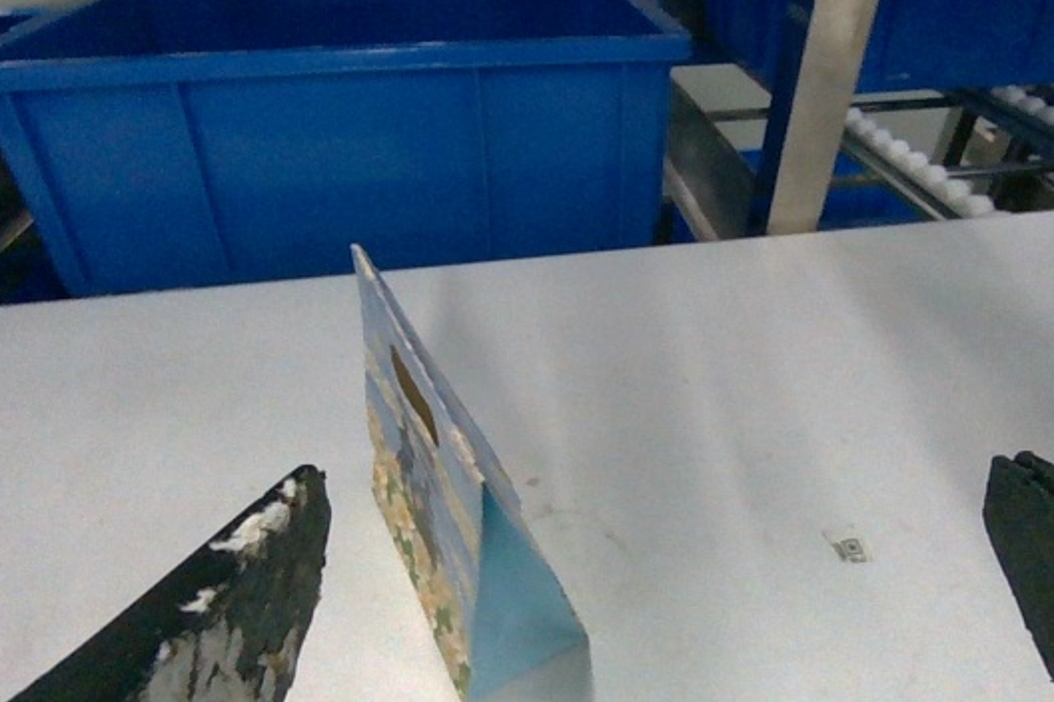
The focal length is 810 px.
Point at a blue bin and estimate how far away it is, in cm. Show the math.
Pixel: (206, 130)
Endpoints: (1, 144), (668, 92)
Size in pixels = sqrt((668 - 1)^2 + (144 - 92)^2) = 669 px
Real size ≈ 43.4 cm
Depth = focal length * real size / size in pixels = 810 * 43.4 / 669 = 52.5 cm
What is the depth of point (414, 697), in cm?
32.8
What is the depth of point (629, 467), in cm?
41.8
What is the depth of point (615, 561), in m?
0.377
